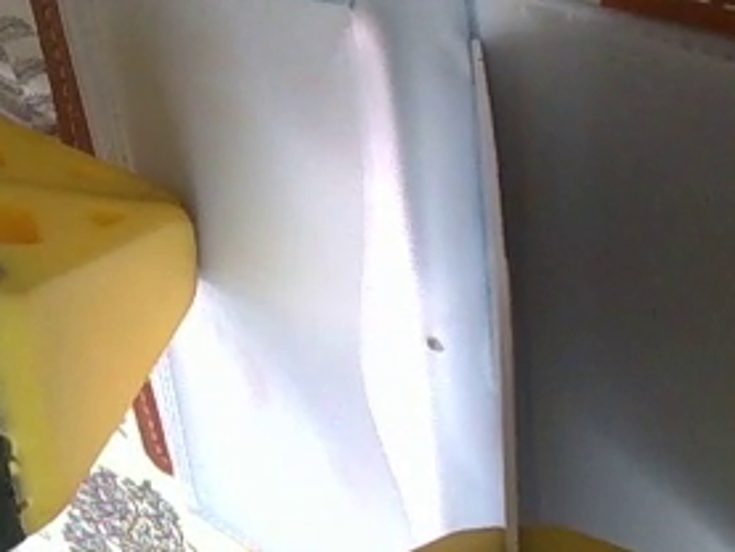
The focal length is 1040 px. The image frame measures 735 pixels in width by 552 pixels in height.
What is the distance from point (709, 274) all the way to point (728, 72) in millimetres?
21

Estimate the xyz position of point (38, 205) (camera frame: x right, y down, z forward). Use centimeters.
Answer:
(-3.9, -0.9, 12.9)

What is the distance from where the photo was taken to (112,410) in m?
0.134

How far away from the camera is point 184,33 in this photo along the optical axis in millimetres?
131

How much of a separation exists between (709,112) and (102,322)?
0.244ft

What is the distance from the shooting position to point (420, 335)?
0.124 meters

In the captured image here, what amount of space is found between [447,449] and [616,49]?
5.7 cm

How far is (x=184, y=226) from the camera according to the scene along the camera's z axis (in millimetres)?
142

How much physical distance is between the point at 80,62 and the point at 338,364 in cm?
5.8

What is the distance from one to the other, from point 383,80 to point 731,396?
0.161 feet

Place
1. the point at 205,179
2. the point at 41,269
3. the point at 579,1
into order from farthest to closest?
the point at 205,179 → the point at 41,269 → the point at 579,1

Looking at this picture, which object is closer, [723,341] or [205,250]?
[723,341]

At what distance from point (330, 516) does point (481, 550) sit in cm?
7.3

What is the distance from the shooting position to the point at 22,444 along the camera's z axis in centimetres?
12.1

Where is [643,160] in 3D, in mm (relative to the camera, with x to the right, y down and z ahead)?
(27, -11, 98)

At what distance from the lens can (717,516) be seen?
0.112 m

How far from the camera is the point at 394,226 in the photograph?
119mm

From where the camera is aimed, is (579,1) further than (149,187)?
No

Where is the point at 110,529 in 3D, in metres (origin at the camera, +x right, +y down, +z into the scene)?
(-0.055, 0.054, 0.239)

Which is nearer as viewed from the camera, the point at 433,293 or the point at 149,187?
the point at 433,293

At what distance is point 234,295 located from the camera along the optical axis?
147 mm

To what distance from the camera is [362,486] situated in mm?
147

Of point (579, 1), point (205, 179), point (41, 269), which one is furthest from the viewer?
point (205, 179)
